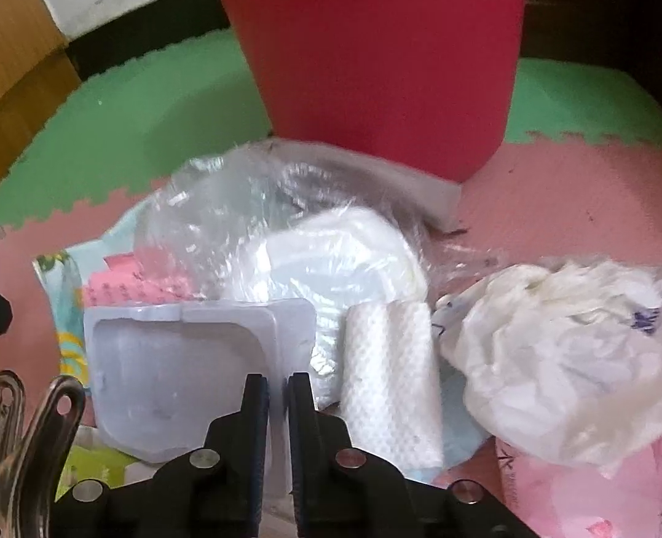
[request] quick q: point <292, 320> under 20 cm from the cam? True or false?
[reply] True
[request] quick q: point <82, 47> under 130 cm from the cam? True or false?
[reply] True
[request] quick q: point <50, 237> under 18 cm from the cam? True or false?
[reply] False
